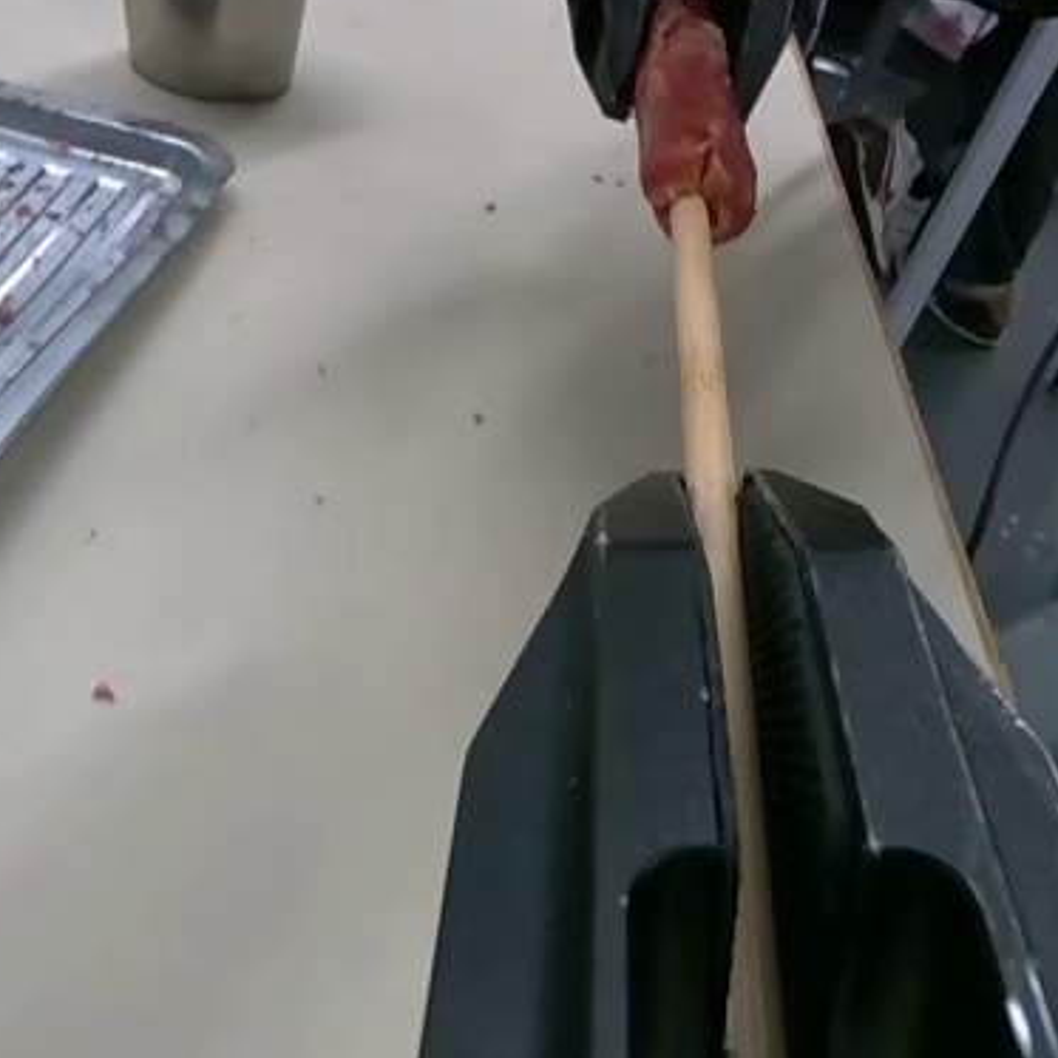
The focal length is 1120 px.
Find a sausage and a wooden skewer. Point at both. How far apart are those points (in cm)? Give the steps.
Sausage: pixel (687, 123), depth ≈ 14.9 cm
Wooden skewer: pixel (702, 372), depth ≈ 11.8 cm
Offset across the image ≈ 3.5 cm
Depth offset = 14.9 − 11.8 = 3.1 cm
Straight-line distance = √(offset across the image² + depth offset²) = √(3.5² + 3.1²) = 4.7 cm
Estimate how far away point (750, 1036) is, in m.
0.07
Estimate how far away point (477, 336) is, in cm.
26.0
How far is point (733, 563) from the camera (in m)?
0.09
